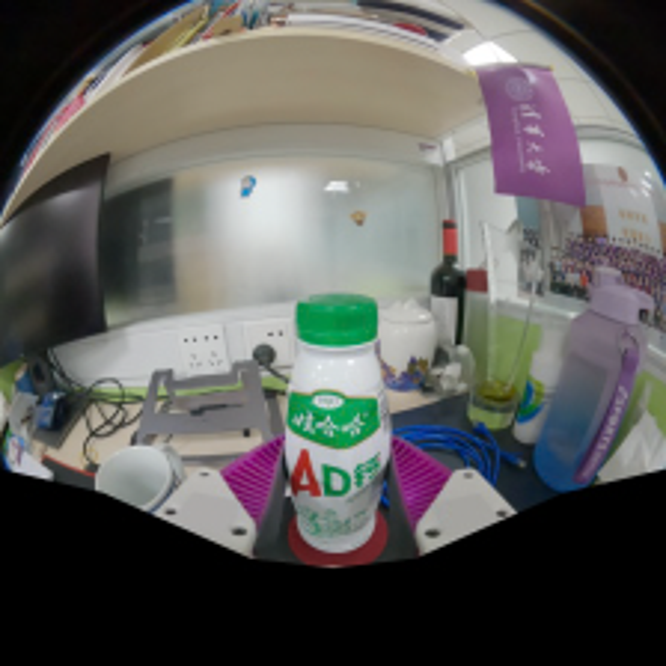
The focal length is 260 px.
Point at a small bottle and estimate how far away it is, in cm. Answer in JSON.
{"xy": [447, 280], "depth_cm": 40.4}
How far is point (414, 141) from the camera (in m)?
0.393
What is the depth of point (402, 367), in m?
0.381
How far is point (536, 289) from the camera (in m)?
0.284
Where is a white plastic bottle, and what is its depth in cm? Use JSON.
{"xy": [337, 420], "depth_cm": 9.8}
